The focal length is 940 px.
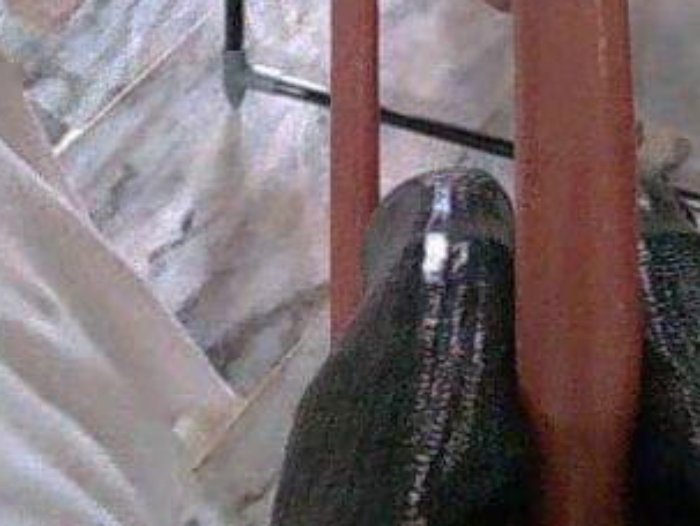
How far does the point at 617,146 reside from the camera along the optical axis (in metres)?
0.063

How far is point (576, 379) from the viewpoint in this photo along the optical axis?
62mm

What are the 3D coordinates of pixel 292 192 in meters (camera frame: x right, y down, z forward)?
(-0.061, -0.077, 1.014)

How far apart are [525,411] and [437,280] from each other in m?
0.012

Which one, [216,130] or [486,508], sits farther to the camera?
[216,130]

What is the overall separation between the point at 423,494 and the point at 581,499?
13mm

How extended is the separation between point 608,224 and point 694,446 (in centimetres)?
1.5

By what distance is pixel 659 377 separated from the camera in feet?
0.201

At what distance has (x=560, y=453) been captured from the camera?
0.062 meters

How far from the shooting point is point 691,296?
0.217ft

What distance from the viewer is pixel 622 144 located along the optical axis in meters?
0.063

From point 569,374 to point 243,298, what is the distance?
915 millimetres

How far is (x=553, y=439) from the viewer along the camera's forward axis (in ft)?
0.205

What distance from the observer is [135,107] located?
104.7 centimetres

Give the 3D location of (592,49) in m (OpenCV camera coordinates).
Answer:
(0.017, -0.015, 0.063)

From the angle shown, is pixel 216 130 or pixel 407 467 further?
pixel 216 130

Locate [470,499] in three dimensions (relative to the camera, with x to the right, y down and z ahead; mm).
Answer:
(7, 14, 57)

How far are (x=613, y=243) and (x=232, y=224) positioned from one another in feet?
3.109

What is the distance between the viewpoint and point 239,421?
0.893 metres
